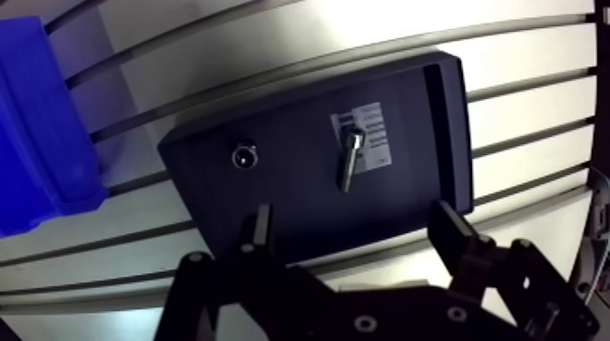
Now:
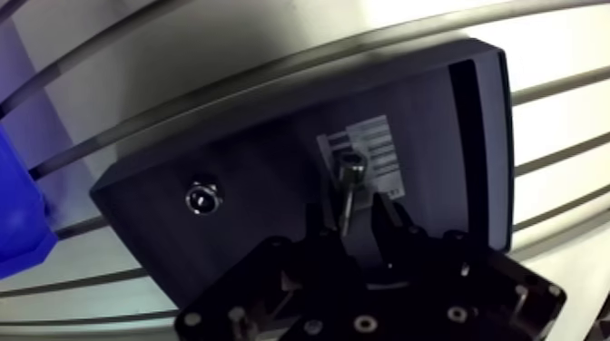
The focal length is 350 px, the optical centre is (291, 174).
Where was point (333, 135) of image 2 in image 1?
[342, 115]
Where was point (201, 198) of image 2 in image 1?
[244, 156]
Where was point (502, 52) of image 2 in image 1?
[459, 59]
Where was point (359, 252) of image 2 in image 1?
[356, 209]
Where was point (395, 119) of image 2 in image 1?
[385, 105]
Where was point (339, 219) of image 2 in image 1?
[343, 177]
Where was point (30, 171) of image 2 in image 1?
[91, 135]
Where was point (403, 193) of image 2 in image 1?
[390, 162]
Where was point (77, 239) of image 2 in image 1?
[122, 198]
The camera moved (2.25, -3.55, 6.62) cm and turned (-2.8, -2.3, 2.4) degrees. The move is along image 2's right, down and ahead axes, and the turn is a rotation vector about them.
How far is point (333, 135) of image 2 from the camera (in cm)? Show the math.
Match in image 1: (342, 115)
Lens distortion: small
Without the rotation = (342, 115) rotated by (2.8, 2.3, -2.4) degrees = (354, 94)
Disparity in y = 94 − 135 = -41 px
Pixels from centre = 94 − 174 = -80 px
Depth = (focal length × move down − pixels from centre × move ahead) ÷ disparity = (350 × (-3.55) − (-80) × 6.62) ÷ (-41) = (-1242.5 − (-529.6)) ÷ (-41) = -712.9 ÷ (-41) = 17.4 cm
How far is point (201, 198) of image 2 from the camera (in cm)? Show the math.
Match in image 1: (244, 156)
Lens distortion: small
Without the rotation = (244, 156) rotated by (2.8, 2.3, -2.4) degrees = (257, 141)
Disparity in y = 141 − 198 = -57 px
Pixels from centre = 141 − 174 = -33 px
Depth = (focal length × move down − pixels from centre × move ahead) ÷ disparity = (350 × (-3.55) − (-33) × 6.62) ÷ (-57) = (-1242.5 − (-218.46)) ÷ (-57) = -1024.04 ÷ (-57) = 18.0 cm
